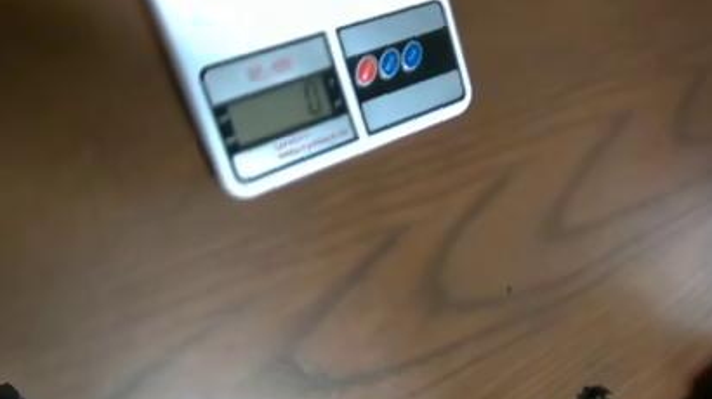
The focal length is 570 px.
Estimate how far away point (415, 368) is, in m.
0.310
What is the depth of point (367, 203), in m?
0.304
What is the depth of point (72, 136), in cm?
25.0
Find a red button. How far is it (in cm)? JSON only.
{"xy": [367, 65], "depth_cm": 28.6}
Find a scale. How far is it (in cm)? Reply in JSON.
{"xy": [301, 4], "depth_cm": 26.9}
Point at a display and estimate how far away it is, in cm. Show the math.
Pixel: (294, 104)
Edge pixels: (273, 89), (287, 131)
Apparent size = √((287 − 273)² + (131 − 89)²) = 44 px
Real size ≈ 2.0 cm
Depth = focal length × real size / apparent size = 570 × 2.0 / 44 = 25.9 cm
